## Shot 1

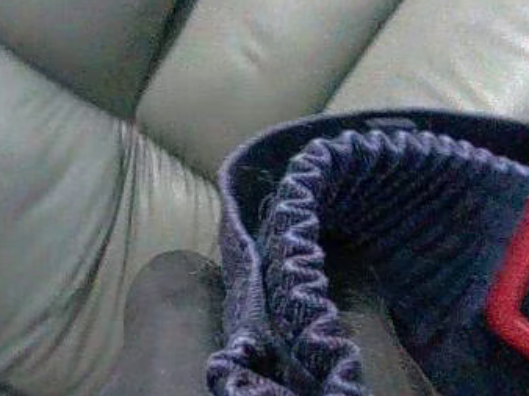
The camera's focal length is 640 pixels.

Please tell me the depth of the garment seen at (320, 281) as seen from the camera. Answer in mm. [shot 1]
Close to 67mm.

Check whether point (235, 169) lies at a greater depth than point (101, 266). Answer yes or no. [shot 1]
No.

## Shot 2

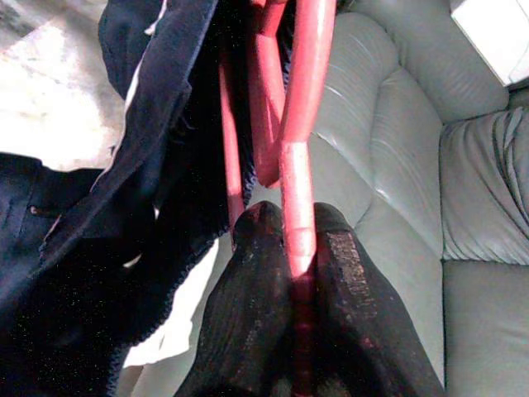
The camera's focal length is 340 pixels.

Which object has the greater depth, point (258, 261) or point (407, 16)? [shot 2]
Point (407, 16), I'd say.

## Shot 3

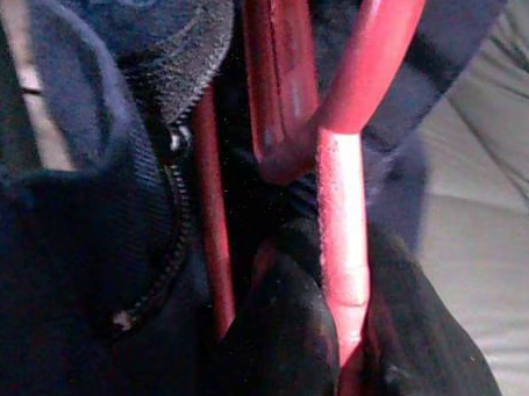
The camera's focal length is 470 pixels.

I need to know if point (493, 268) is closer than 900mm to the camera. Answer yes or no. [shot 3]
Yes.

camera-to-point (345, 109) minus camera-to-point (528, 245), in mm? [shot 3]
I'd say -626mm.

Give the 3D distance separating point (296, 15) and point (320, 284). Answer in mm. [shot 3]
Estimated: 54mm.

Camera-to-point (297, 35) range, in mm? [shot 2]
Looks like 61mm.

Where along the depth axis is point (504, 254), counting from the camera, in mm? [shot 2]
Point (504, 254) sits about 784mm away.

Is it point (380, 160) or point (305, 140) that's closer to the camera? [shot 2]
Point (305, 140).

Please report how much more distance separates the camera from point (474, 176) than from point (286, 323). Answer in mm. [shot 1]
I'd say 32mm.

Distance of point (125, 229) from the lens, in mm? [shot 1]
Maybe 908mm.

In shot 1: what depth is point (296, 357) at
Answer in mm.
Roughly 63mm from the viewpoint.

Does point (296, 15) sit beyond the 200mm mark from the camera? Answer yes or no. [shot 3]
No.

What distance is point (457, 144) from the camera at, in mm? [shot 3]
I'd say 840mm.

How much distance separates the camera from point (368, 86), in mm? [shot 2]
Close to 826mm.

